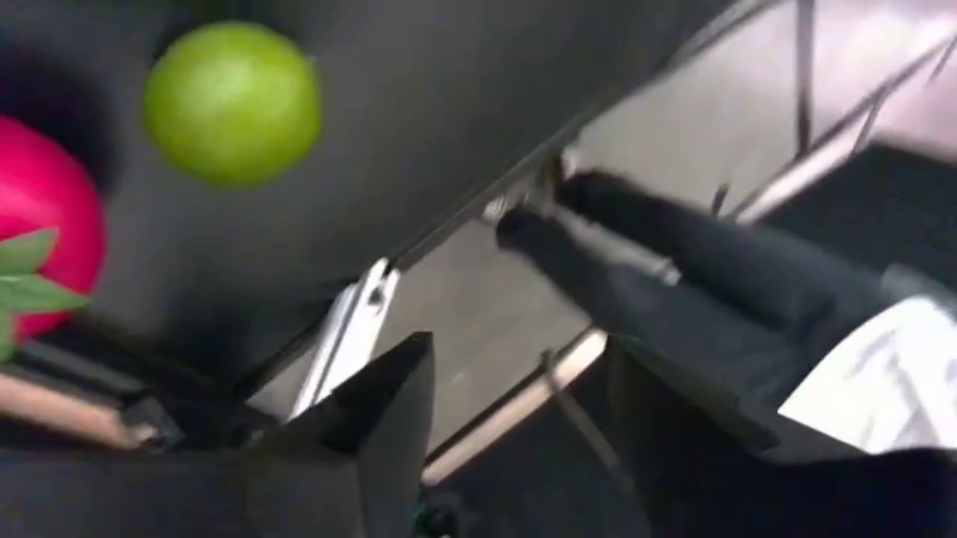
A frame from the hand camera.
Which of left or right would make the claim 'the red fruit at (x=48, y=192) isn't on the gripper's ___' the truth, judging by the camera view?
right
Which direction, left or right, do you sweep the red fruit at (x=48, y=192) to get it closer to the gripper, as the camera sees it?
right
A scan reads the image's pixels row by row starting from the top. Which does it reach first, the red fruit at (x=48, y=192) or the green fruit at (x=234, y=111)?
the green fruit
